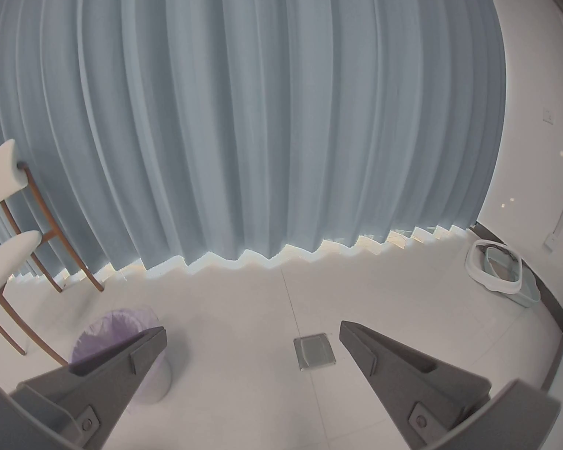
Query: Depth reading at the spot at (106, 207) in mm? Tell me briefly.
Result: 638 mm.
Query: Calculate the distance from the spot at (411, 100) to the spot at (113, 112). (in mm) Tell me briefly.
Result: Close to 1062 mm.
Query: How far is the spot at (123, 207) from me, looking through this camera in mm? Tell me briefly.
Result: About 611 mm from the camera.
Query: Of the two, the spot at (113, 112) and the spot at (224, 408), which is closest to the camera? Answer in a sentence.
Result: The spot at (224, 408) is closest.
Query: What distance is there between the spot at (224, 408) and the spot at (123, 207) in mm? Tell me briefly.
Result: Around 798 mm.
Query: The spot at (313, 66) is how far from the spot at (324, 385) in mm? Tell me briefly.
Result: About 953 mm apart.
Query: distance camera the spot at (411, 100)
(in mm) Tell me briefly.
Result: Looks like 569 mm.
